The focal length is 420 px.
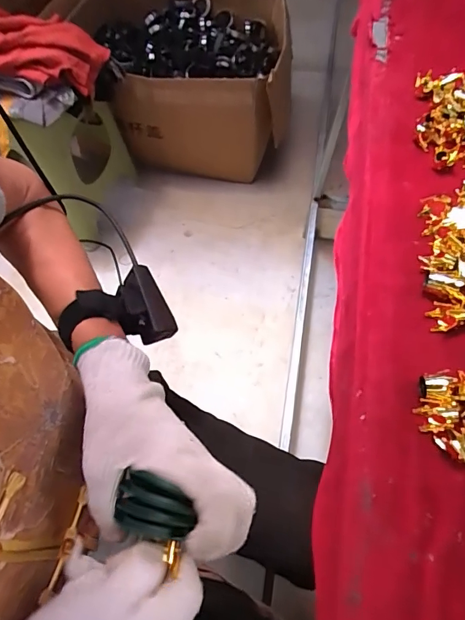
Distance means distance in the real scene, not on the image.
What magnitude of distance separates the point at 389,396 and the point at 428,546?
0.117m

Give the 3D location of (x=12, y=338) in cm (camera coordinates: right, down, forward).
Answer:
(-14.4, 1.8, 26.7)

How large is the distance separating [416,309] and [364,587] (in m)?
0.250

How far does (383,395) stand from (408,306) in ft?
0.326

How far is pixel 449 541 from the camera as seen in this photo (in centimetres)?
34.6

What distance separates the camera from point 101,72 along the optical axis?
1007mm

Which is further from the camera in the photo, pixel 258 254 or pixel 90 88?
pixel 258 254

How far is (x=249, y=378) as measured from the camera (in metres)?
1.171

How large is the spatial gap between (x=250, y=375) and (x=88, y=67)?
87.6cm

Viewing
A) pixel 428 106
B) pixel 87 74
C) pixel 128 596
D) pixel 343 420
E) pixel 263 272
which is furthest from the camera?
pixel 263 272

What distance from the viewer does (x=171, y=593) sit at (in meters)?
0.274

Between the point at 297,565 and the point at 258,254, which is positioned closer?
the point at 297,565

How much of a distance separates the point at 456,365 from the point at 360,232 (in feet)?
0.645

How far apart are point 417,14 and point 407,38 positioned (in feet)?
0.150

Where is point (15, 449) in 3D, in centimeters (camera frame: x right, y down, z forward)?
(-13.8, 8.8, 26.1)

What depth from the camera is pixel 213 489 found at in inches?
10.96

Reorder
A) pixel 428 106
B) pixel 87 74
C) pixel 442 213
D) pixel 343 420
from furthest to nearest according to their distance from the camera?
pixel 87 74 > pixel 428 106 > pixel 442 213 > pixel 343 420

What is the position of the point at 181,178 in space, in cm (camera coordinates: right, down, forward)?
(-18.4, -46.1, 146.8)

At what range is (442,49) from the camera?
59.1cm

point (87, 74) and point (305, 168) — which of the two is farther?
point (305, 168)

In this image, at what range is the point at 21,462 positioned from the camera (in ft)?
0.881

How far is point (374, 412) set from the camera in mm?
394

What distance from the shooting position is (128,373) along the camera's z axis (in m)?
0.327
